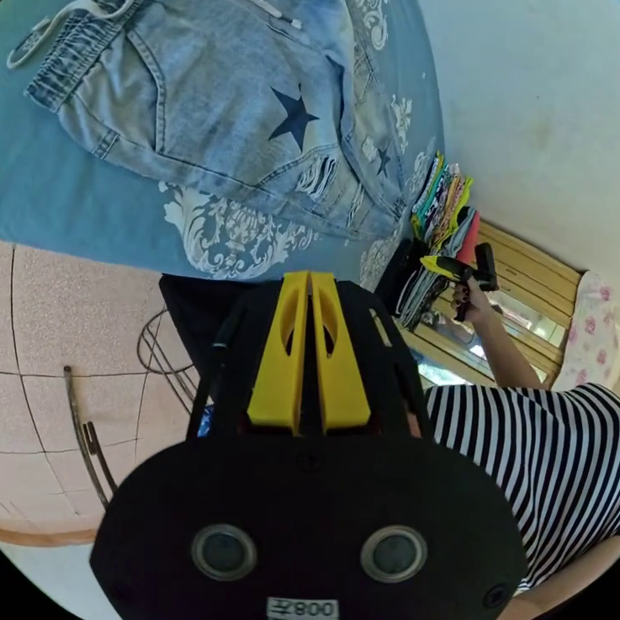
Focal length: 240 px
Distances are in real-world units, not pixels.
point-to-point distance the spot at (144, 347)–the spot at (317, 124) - 93 centimetres
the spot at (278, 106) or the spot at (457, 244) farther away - the spot at (457, 244)
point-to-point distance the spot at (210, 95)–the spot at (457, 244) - 125 centimetres
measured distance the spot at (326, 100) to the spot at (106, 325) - 88 centimetres
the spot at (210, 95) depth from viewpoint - 16 centimetres
